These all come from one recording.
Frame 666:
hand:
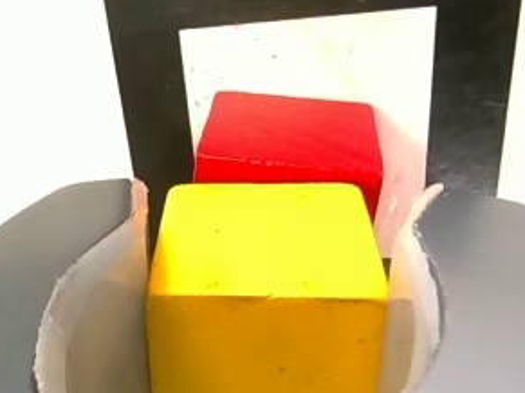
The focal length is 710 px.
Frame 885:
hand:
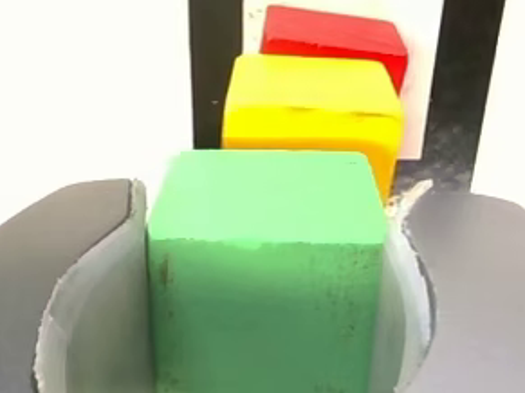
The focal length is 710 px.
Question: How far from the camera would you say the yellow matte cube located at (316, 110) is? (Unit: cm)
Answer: The range from the camera to the yellow matte cube located at (316, 110) is 16.5 centimeters.

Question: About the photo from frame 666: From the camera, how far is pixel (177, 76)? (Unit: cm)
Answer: The camera sees pixel (177, 76) at a depth of 18.7 centimeters.

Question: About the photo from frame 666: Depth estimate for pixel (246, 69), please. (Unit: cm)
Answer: In camera coordinates, pixel (246, 69) has a depth of 18.6 centimeters.

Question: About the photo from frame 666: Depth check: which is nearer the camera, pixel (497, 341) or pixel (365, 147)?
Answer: Comparing pixel (497, 341) with pixel (365, 147), the nearer to the camera is pixel (497, 341).

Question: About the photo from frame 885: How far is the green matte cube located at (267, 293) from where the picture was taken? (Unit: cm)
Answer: The distance between the lens and the green matte cube located at (267, 293) is 10.5 centimeters.

